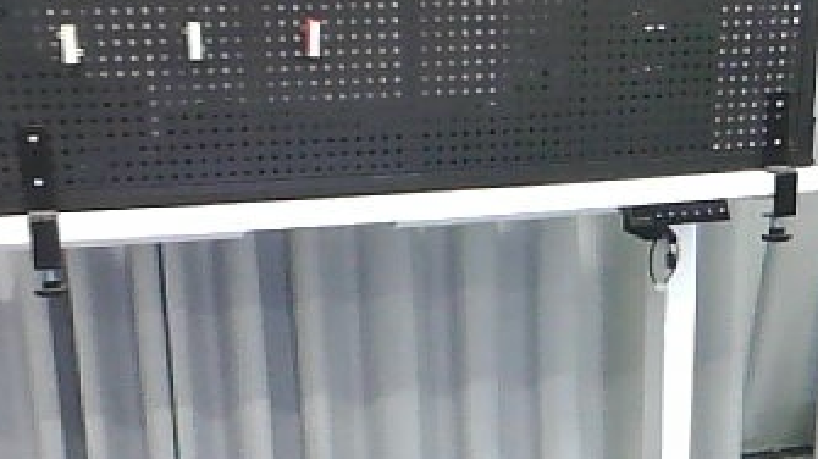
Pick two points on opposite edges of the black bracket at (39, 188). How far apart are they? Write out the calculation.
Physical size ≈ 18.0 cm
Edge pixels: (33, 127), (51, 297)
Apparent size = √((51 - 33)² + (297 - 127)²) = 171 px
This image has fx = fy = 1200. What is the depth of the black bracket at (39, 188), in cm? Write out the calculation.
Distance = focal length × physical size / apparent size = 1200 × 18.0 / 171 = 126.3 cm
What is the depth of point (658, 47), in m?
1.413
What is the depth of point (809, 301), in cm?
247.5
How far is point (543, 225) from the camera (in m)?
2.155
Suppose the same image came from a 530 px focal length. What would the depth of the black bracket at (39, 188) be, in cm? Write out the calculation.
Distance = focal length × physical size / apparent size = 530 × 18.0 / 171 = 55.8 cm
